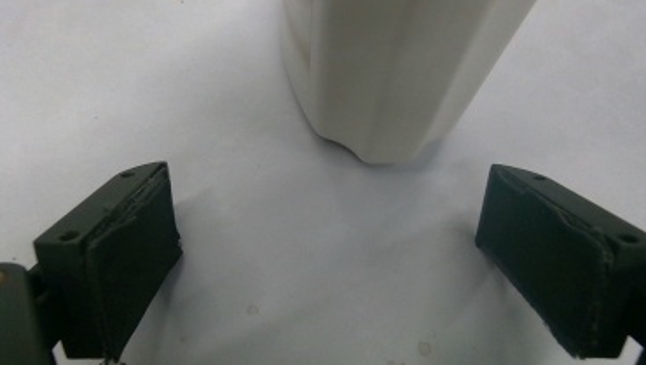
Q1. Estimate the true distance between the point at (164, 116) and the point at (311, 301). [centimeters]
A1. About 7.2 cm

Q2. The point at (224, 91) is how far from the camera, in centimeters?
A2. About 12.1 cm

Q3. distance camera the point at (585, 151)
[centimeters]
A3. About 12.0 cm

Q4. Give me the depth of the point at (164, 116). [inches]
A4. About 4.6 in

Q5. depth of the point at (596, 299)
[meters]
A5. About 0.065 m

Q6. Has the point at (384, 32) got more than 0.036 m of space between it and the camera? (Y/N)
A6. Y

